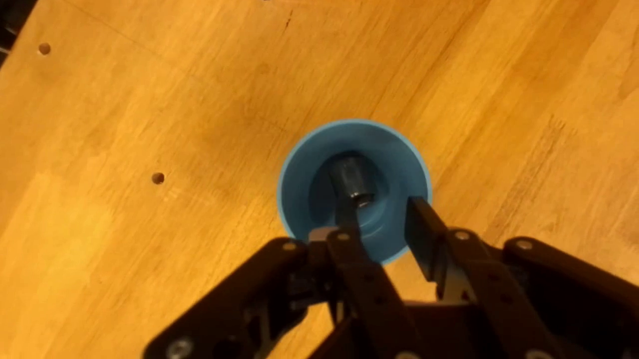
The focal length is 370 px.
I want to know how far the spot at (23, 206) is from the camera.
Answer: 28.9 cm.
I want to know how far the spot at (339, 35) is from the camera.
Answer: 27.3 cm.
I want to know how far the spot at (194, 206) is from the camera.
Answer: 28.1 cm.
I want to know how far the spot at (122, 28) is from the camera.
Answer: 28.2 cm.
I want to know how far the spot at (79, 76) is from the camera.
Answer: 28.5 cm.
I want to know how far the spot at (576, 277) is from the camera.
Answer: 10.4 cm.
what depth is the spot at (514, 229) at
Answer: 26.8 cm.
